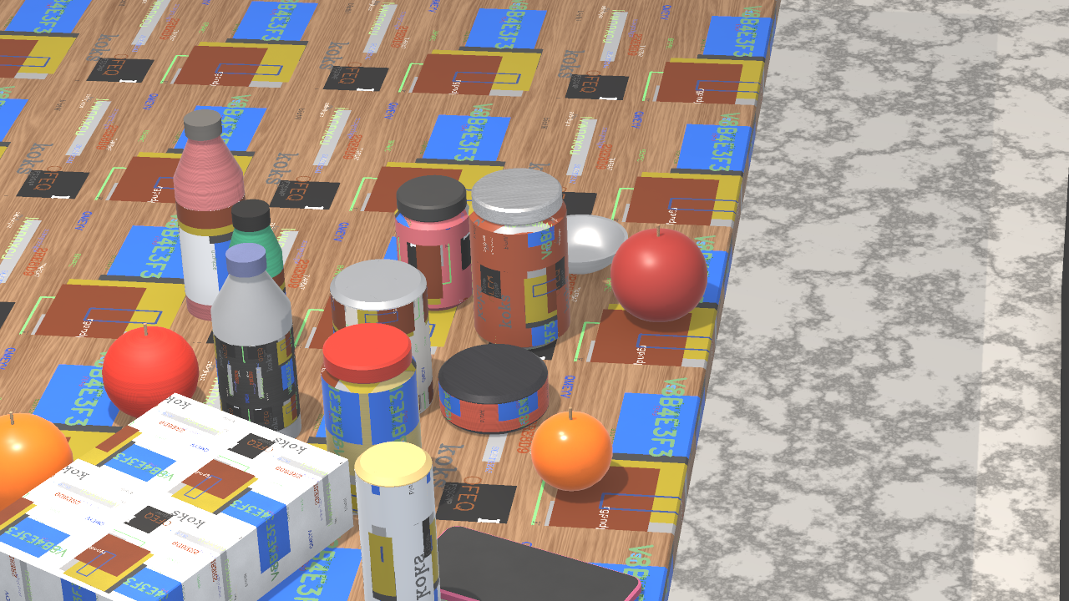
Prompt: What distance is the phone @ (521, 572) from the camera at, in metres?
Response: Roughly 2.19m

Prompt: Could you tell me how far apart the can @ (493, 389) and the bottle @ (205, 209) really are, in metres?
Response: Roughly 0.30m

Prompt: How far is the can @ (493, 389) from where the picture was taken, in metres?
Response: Roughly 2.35m

Prompt: When you look at this picture and think about how far things are from the camera, which would you say is nearer, pixel (675, 582) or the bottle @ (205, 209)?
Response: The bottle @ (205, 209)

